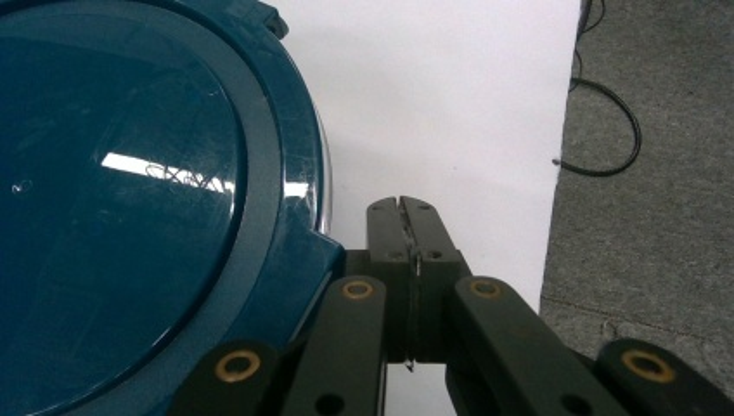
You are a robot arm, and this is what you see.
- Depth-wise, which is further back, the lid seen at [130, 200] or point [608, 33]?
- Point [608, 33] is the farther one.
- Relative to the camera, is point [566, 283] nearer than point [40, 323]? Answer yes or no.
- no
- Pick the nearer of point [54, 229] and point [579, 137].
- Point [54, 229] is nearer the lens.
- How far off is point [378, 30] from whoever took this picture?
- Maybe 196 mm.
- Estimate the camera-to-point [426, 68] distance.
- I'd say 190 mm.
